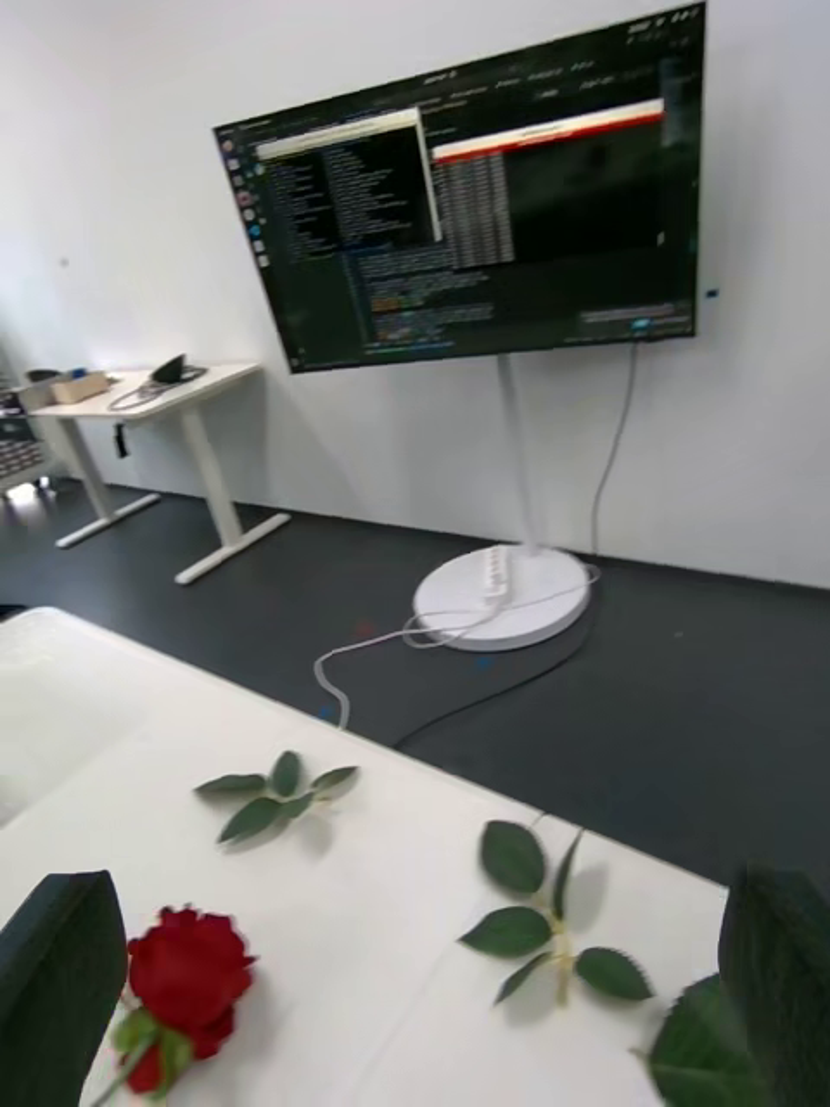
### Guess the length of the big leaf near column 509, row 931.
~53 millimeters

### Tell me how far it is between the red flower near column 191, row 974 and the big leaf near column 509, row 931.
~197 millimeters

### Could you estimate how far the red flower near column 191, row 974 is from the camera?
~396 millimeters

### How far off is the big leaf near column 509, row 931 from whoever took this picture?
~434 millimeters

